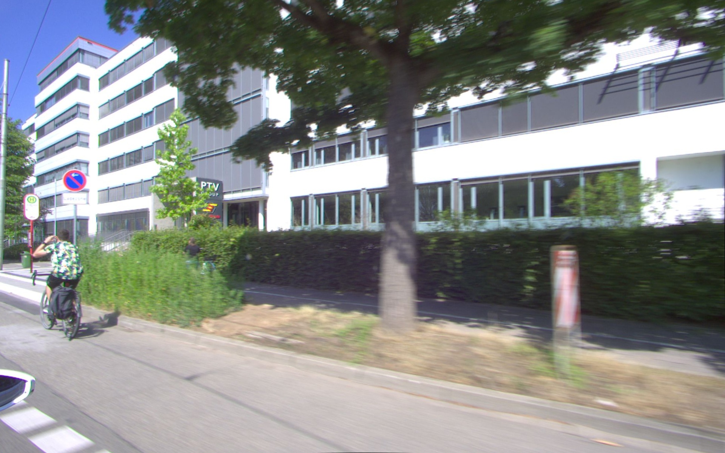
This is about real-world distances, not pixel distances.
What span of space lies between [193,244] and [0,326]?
6.24 m

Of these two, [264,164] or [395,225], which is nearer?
[395,225]

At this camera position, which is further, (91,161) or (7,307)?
(91,161)

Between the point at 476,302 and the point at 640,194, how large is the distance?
6.65 metres

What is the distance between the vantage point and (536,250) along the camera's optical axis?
7299mm

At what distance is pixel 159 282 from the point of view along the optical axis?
7.53m

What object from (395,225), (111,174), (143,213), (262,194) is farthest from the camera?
(111,174)

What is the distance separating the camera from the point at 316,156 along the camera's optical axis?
72.5 feet

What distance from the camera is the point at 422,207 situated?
77.3 feet

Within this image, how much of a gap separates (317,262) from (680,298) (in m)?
8.00

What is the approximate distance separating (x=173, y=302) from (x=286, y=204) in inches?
659

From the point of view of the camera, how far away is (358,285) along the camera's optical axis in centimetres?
1033

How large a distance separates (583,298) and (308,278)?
281 inches

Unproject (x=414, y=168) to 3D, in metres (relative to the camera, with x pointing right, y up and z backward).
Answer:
(0.72, 0.89, -5.23)

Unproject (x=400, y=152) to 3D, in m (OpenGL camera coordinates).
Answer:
(0.52, 1.08, -5.16)

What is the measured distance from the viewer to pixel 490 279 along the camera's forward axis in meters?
7.67

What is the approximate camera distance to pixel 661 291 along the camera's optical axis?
20.2 feet

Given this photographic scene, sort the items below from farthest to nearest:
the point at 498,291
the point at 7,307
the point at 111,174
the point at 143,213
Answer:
the point at 111,174 > the point at 143,213 > the point at 7,307 > the point at 498,291

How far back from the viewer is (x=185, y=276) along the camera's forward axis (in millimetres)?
7599

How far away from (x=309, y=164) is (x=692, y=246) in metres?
23.7

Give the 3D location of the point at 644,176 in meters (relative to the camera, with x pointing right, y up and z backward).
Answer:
(9.64, 1.87, -12.69)

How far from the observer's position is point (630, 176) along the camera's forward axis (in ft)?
36.6
